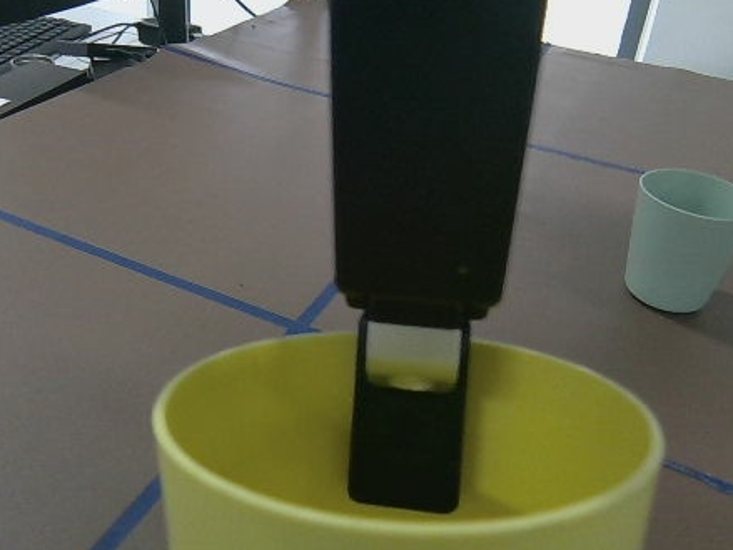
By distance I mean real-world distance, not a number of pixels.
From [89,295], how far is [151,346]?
0.072 meters

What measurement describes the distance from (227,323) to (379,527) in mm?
410

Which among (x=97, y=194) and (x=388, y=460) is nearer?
(x=388, y=460)

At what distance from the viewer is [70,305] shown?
0.503m

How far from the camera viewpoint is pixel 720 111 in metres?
0.969

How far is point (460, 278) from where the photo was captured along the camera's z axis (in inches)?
5.63

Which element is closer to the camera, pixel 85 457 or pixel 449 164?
pixel 449 164

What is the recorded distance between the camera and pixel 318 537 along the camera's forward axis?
0.109 meters

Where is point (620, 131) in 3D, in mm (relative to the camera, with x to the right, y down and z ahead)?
(281, -160, 875)

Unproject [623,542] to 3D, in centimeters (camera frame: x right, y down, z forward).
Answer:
(4.0, 4.2, 12.6)

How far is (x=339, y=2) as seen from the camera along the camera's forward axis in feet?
0.391

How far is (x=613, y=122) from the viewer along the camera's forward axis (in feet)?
2.948

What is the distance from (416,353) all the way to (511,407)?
0.092ft

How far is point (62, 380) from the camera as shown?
445 mm

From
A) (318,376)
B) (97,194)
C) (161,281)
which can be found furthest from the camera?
(97,194)

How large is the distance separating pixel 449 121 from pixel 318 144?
2.114 feet

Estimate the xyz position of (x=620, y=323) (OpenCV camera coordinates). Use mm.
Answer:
(177, 33, 559)

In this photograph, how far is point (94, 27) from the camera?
1.238 m

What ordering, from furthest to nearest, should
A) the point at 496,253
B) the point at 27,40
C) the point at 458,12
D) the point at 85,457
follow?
1. the point at 27,40
2. the point at 85,457
3. the point at 496,253
4. the point at 458,12

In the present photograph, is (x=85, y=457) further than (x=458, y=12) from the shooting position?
Yes

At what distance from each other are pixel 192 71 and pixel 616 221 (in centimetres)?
51.3

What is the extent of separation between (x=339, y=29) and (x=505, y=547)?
81 mm

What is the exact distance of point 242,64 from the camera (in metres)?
0.937
